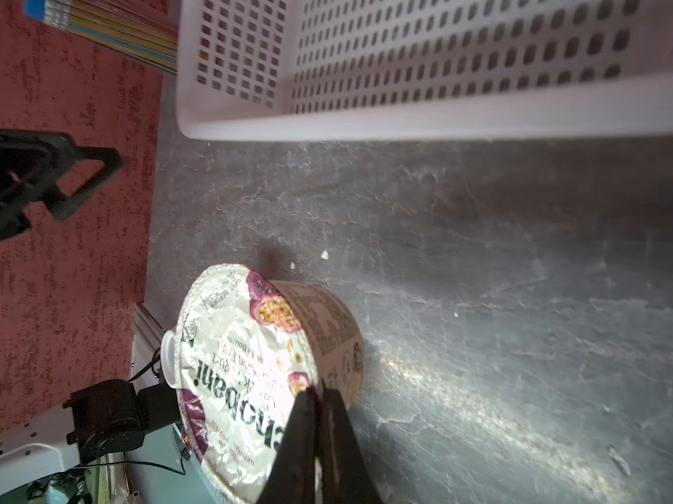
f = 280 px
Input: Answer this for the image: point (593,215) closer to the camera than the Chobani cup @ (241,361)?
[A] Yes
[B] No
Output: B
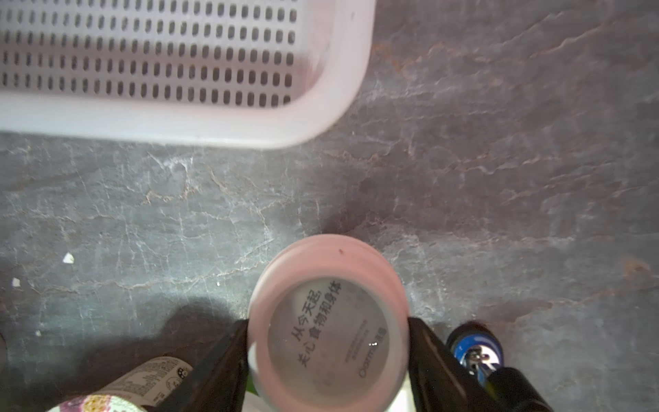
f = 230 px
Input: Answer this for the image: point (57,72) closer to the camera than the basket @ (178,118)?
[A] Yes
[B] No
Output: B
